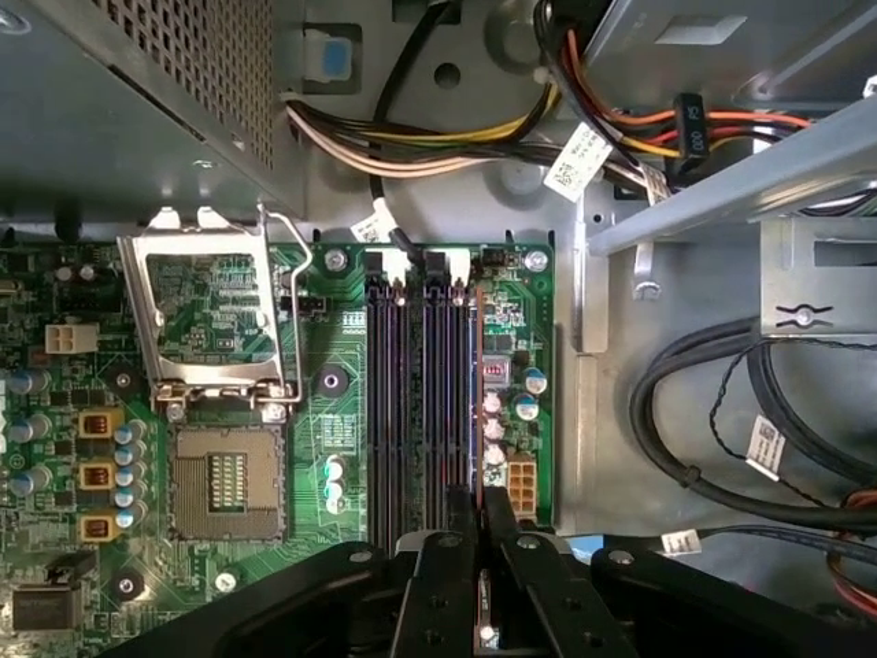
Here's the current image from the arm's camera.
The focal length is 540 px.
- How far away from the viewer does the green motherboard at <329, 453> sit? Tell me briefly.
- Estimated at 19.8 cm.
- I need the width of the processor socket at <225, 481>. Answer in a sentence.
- That'd be about 4.0 cm.
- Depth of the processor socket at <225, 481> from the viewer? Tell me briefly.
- Approximately 19.7 cm.
